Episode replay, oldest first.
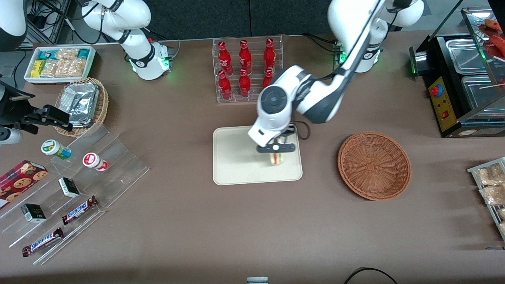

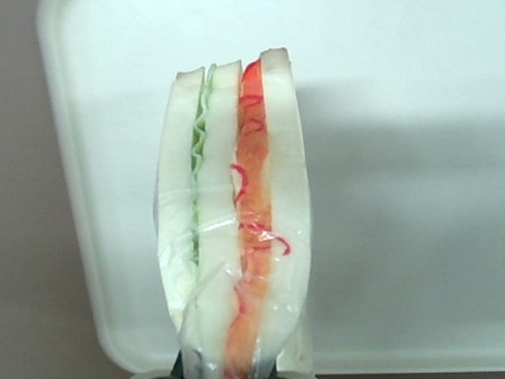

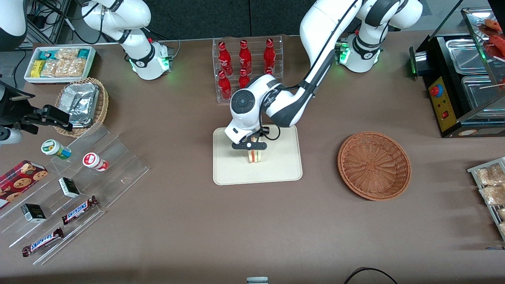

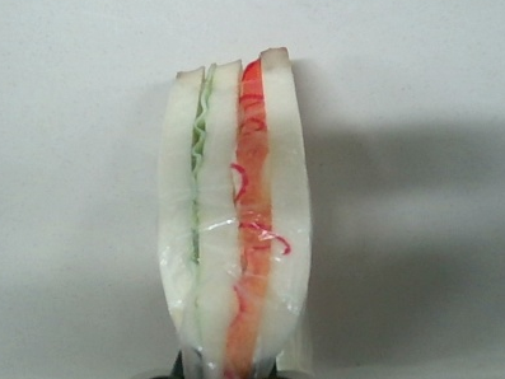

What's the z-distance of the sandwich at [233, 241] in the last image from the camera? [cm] 14.9 cm.
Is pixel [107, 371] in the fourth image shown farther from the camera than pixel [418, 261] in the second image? No.
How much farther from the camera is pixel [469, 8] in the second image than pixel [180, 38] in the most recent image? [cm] 4.9 cm.
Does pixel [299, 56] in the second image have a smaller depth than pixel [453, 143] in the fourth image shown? No.
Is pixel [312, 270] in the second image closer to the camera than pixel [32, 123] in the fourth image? No.
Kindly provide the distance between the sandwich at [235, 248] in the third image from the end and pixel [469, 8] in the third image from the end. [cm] 20.8 cm.
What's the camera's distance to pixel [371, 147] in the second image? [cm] 29.4 cm.
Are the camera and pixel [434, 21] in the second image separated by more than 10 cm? Yes.
